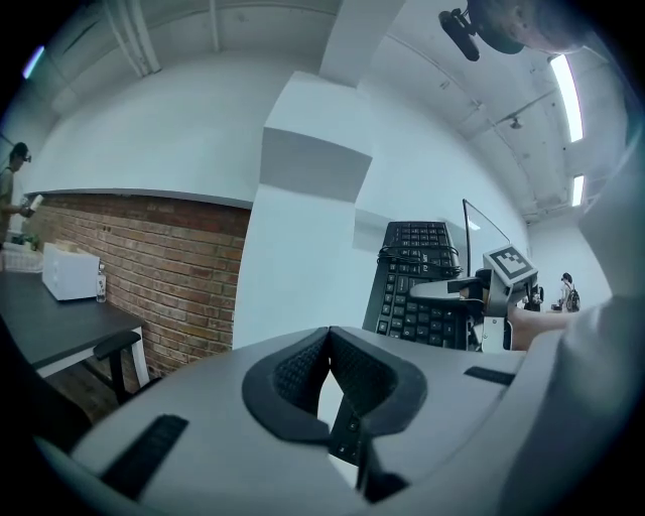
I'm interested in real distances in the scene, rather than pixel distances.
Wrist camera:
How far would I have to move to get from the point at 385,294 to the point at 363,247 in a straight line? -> Roughly 24.2 inches.
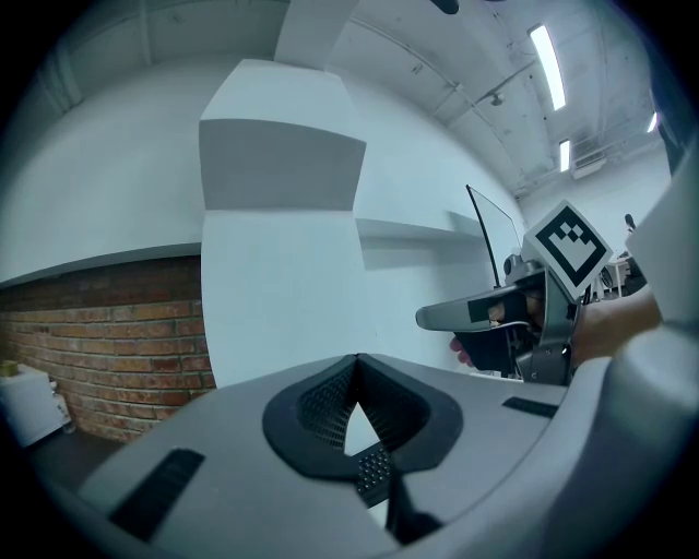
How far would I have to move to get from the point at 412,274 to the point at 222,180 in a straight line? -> Roughly 32.4 inches.
